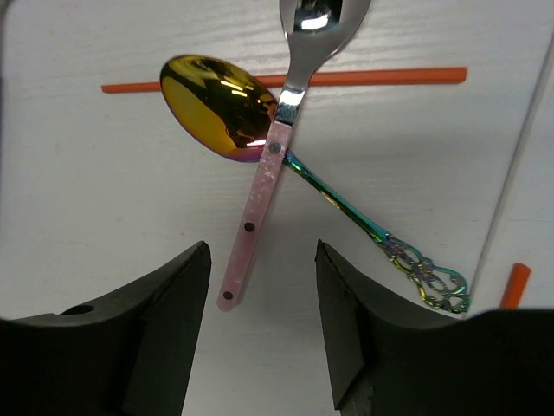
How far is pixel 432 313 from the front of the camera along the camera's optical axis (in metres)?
0.079

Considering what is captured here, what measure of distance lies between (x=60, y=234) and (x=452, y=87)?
0.802 feet

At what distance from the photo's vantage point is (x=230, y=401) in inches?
9.31

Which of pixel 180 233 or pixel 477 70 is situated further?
pixel 180 233

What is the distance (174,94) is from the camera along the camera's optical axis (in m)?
0.157

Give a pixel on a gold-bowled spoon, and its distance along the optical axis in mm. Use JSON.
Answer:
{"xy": [216, 104], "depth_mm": 159}

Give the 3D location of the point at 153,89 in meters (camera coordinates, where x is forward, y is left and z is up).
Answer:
(0.184, 0.068, 0.067)

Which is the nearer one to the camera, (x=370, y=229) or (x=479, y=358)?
(x=479, y=358)

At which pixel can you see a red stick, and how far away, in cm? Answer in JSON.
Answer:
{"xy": [381, 76], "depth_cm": 16.7}

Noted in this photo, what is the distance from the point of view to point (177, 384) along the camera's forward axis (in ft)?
0.328

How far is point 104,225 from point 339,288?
0.562 ft

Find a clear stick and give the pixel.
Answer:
[512,173]

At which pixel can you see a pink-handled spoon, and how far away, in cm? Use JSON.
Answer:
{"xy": [260, 198], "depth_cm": 18.4}

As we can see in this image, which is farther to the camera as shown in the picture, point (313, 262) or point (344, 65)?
point (313, 262)

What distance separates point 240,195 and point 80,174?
0.324 feet

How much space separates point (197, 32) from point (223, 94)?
4.4cm

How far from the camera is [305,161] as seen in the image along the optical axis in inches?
7.30

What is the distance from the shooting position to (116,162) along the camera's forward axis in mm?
199

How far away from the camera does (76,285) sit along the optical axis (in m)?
0.225

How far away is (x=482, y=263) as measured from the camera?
188 mm

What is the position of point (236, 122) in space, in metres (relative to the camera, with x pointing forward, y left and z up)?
(0.164, 0.020, 0.044)
